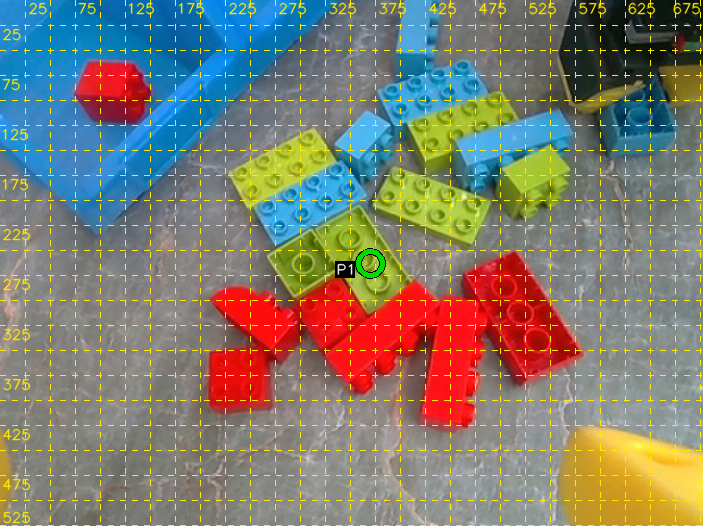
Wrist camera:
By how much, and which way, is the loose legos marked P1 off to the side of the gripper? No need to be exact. Right: 51 mm
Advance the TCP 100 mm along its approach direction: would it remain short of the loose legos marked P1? Yep
